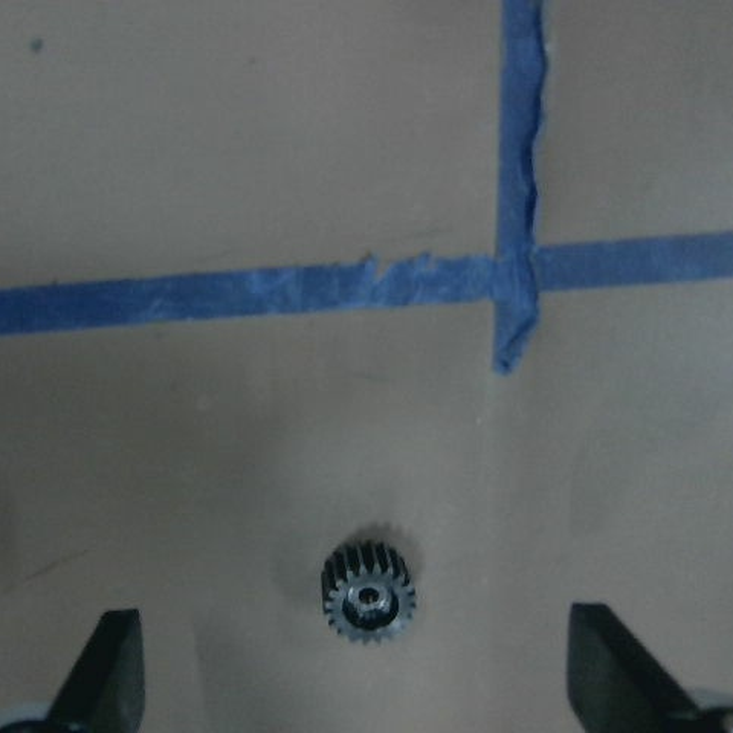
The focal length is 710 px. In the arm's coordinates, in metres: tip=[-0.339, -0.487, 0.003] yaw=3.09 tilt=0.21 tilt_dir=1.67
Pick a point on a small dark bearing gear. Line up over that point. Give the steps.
Small dark bearing gear: at (370, 597)
Where the gripper would land: (347, 605)
Gap right in the image ≈ 0.006 m
Gap up in the image ≈ 0.000 m
Image right, in the arm's axes = (cos(yaw), sin(yaw)) = (cos(3.09), sin(3.09)) = (-0.999, 0.052)
Image up, in the arm's axes = (-sin(yaw), cos(yaw)) = (-0.052, -0.999)
Move = gap right × image right + gap up × image up = 0.006 × (-0.999, 0.052) + 0.000 × (-0.052, -0.999) = (-0.006, 0.000) m
Goal = tip + move = (-0.339, -0.487) + (-0.006, 0.000) = (-0.345, -0.487) m
Length of the move = √((-0.006)² + 0.000²) = 0.006 m
Already lined up (within 0.02 m)? 0.006 < 0.02, so yes
